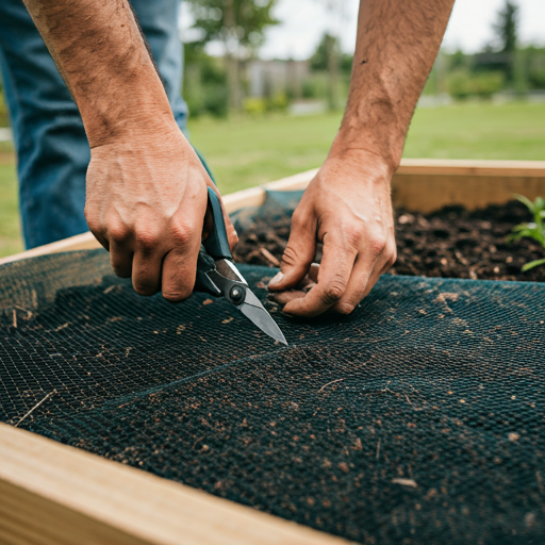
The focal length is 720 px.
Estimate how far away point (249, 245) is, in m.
0.957
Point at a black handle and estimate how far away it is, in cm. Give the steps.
Pixel: (217, 231)
Edges: (210, 187), (219, 259)
Span in pixels = √((219 − 210)² + (259 − 187)²) = 73 px
Physical span ≈ 6.5 cm
Distance = focal length × physical span / span in pixels = 720 × 6.5 / 73 = 64.1 cm
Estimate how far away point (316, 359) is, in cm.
60.4
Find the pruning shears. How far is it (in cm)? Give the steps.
Pixel: (229, 275)
Edges: (208, 188), (284, 344)
Span in pixels = √((284 − 208)² + (344 − 188)²) = 174 px
Physical span ≈ 15.6 cm
Distance = focal length × physical span / span in pixels = 720 × 15.6 / 174 = 64.6 cm
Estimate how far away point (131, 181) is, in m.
0.612
